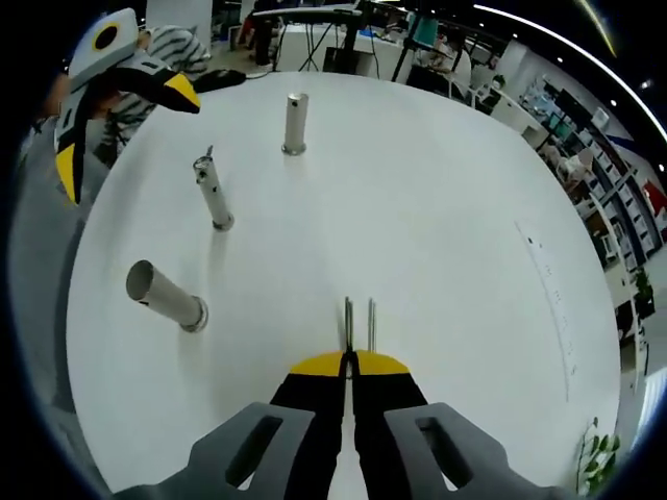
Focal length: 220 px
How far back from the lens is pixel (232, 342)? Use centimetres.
12.1 centimetres from the camera.
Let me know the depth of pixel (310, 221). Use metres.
About 0.175 metres from the camera.
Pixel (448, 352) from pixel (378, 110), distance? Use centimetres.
Around 35.1 centimetres, point to point.
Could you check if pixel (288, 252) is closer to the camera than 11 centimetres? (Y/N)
N.
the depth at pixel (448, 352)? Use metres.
Roughly 0.145 metres from the viewpoint.
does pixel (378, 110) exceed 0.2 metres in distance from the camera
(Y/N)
Y.
